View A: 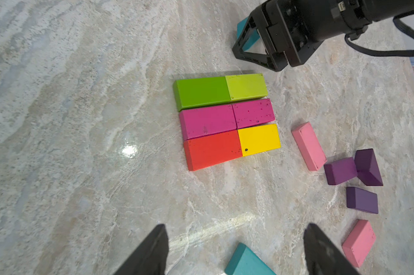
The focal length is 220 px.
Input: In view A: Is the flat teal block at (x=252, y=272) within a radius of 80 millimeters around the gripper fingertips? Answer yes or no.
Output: No
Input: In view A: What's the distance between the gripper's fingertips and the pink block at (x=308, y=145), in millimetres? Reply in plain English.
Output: The fingertips are 232 millimeters from the pink block at (x=308, y=145).
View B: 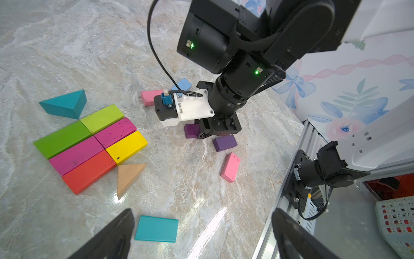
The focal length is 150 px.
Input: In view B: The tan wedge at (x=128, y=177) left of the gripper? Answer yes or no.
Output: Yes
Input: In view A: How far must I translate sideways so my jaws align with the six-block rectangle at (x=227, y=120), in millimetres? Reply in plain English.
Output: For the six-block rectangle at (x=227, y=120): 11 millimeters left.
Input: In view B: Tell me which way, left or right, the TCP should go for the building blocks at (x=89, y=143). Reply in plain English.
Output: I'm going with left.
